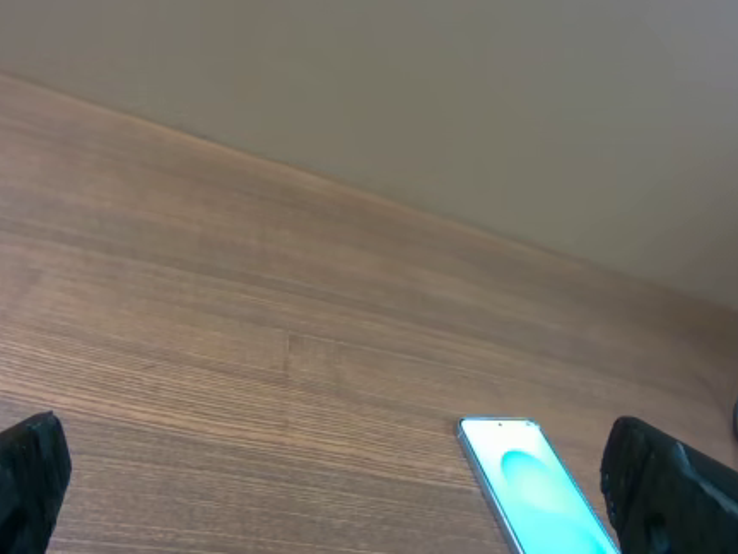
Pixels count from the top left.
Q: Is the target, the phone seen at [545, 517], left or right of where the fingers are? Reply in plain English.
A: For alignment with the phone seen at [545, 517], the direction of travel is right.
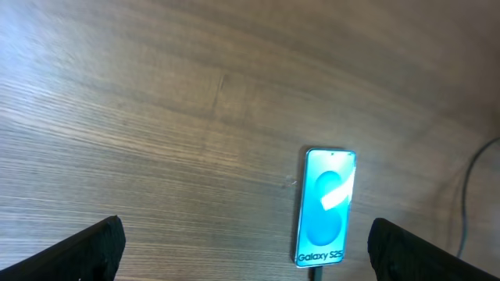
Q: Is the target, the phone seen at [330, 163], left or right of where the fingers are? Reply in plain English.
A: For alignment with the phone seen at [330, 163], the direction of travel is right.
